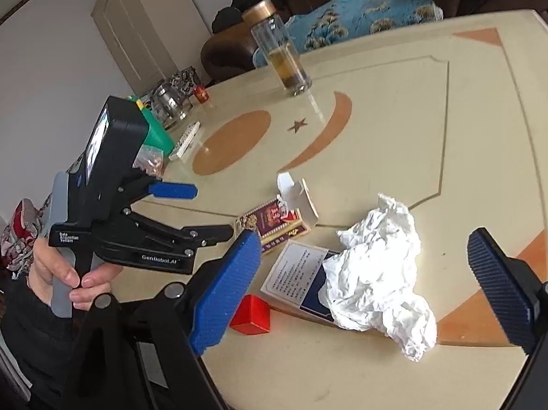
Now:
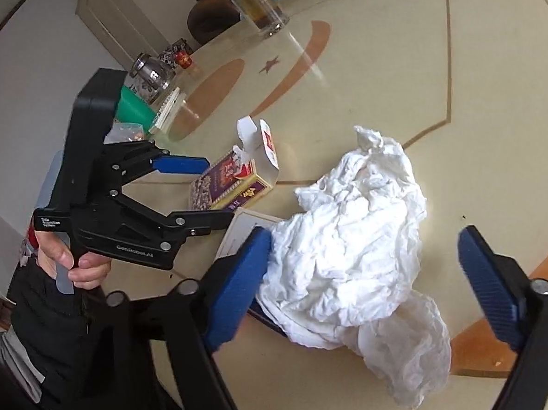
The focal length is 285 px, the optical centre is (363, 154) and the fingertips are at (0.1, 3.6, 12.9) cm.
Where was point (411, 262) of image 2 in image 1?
[411, 277]
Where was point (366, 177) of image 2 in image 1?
[384, 227]
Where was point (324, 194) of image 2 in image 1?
[357, 236]
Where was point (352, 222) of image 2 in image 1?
[376, 253]
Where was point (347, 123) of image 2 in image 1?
[367, 187]
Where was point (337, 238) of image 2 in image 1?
[369, 263]
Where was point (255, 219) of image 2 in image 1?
[305, 248]
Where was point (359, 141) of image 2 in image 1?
[378, 203]
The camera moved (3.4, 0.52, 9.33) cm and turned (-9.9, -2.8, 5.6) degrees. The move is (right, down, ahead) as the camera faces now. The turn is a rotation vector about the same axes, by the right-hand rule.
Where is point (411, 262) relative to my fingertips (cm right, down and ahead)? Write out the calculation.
Match in image 1: (411, 277)
Lens distortion: too large to triangulate
Depth by eye ≈ 11.9 cm
Right of the camera ≈ 2.1 cm
Down from the camera ≈ 4.8 cm
Offset = (right, down, depth) − fingertips = (2.1, 4.8, 11.9) − (0.1, 3.6, 12.9) = (2.0, 1.2, -1.0) cm
Would the fingertips close on that exact spot? maybe
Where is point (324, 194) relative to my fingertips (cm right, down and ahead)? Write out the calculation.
Match in image 1: (357, 236)
Lens distortion: small
Without the rotation = (357, 236) rotated by (9.9, 2.8, -5.6) degrees = (376, 184)
Disparity in x = 376 − 324 = 52 px
Pixels from centre = 376 − 363 = 13 px
Depth = (focal length × move right − pixels from centre × move ahead) / disparity = (285 × 3.4 − 13 × 9.33) / 52 = (969 − 121.29) / 52 = 847.71 / 52 = 16.3 cm
Right of the camera = (x − centre x) × depth / focal length = (324 − 363) × 16.3 / 285 = -2.2 cm
Down from the camera = (y − centre y) × depth / focal length = (194 − 154) × 16.3 / 285 = 2.3 cm
Offset = (right, down, depth) − fingertips = (-2.2, 2.3, 16.3) − (0.1, 3.6, 12.9) = (-2.3, -1.3, 3.4) cm
Would the fingertips close on that exact spot? no
